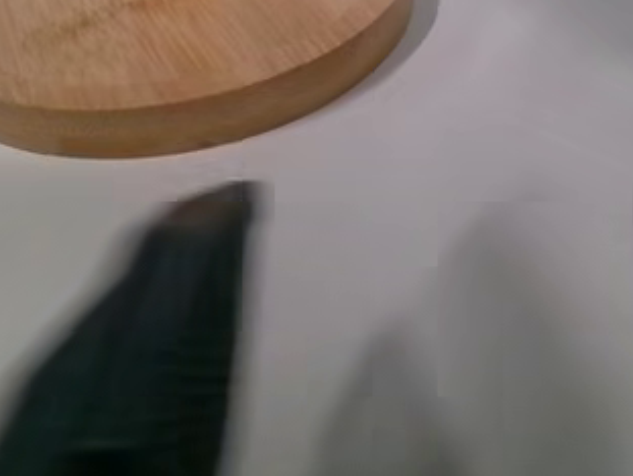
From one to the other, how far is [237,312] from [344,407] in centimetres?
3.9

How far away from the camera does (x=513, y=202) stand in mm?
151

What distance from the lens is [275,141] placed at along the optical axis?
0.171 metres

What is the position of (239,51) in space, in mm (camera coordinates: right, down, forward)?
(-17, -40, 173)

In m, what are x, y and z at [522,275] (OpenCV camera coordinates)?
(0.035, 0.006, 0.138)

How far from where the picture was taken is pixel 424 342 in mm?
131

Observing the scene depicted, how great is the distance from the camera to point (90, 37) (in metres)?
0.185

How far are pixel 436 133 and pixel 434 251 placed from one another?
0.112ft

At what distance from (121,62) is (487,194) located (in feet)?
0.277

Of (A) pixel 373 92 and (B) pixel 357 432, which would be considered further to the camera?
(A) pixel 373 92

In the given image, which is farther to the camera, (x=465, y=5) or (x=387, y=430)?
(x=465, y=5)

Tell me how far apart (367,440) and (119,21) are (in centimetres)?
11.9

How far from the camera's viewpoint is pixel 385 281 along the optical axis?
0.459 feet

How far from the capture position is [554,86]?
175mm

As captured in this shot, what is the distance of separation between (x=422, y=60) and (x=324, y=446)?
10.1cm

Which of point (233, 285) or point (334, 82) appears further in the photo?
point (334, 82)

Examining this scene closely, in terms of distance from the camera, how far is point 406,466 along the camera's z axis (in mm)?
117

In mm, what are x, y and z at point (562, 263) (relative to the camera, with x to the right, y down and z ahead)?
(43, 4, 139)

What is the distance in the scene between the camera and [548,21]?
7.59 inches

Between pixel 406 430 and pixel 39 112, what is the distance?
0.099 metres

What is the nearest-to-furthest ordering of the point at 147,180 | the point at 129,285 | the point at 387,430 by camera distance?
the point at 129,285 < the point at 387,430 < the point at 147,180

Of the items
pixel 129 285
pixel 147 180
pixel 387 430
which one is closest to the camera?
pixel 129 285

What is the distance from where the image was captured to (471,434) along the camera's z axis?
11.9cm
